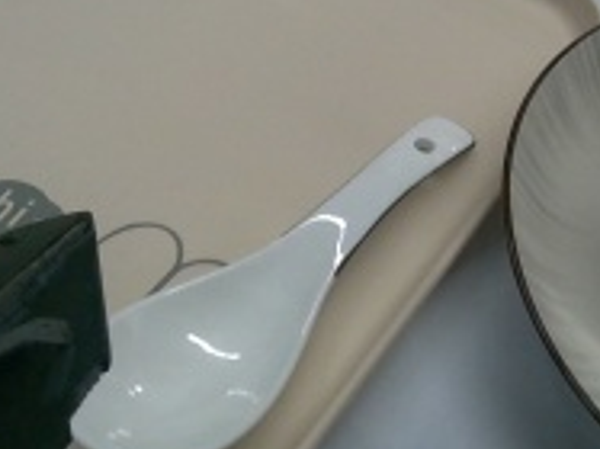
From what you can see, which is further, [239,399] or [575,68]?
[575,68]

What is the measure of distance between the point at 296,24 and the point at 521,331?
5.43 inches

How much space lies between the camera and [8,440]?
7.3 cm

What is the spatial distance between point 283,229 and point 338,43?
8.1 centimetres

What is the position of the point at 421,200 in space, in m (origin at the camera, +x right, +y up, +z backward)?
(0.036, 0.007, -0.203)

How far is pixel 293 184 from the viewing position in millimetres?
211

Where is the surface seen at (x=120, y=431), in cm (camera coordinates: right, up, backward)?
(-3.8, -4.5, -16.0)

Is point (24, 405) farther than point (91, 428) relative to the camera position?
No

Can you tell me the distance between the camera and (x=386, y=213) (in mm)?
193

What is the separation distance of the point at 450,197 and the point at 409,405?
0.064m

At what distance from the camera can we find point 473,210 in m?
0.199

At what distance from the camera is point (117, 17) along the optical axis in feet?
0.858

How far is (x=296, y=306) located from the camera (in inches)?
6.98

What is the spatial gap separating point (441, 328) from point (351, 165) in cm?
6.0

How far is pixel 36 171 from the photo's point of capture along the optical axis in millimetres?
223

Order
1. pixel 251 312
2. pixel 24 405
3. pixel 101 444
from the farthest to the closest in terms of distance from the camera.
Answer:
pixel 251 312
pixel 101 444
pixel 24 405

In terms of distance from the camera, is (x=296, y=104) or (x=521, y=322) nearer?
(x=521, y=322)

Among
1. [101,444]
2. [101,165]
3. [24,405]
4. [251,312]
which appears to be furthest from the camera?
[101,165]

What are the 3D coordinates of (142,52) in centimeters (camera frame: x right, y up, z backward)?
(-5.4, 6.0, -25.0)

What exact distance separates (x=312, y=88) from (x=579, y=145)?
0.089 meters

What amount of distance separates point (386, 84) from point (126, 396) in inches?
5.03

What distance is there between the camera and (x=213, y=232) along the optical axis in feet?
0.669

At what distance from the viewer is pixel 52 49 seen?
0.254 m
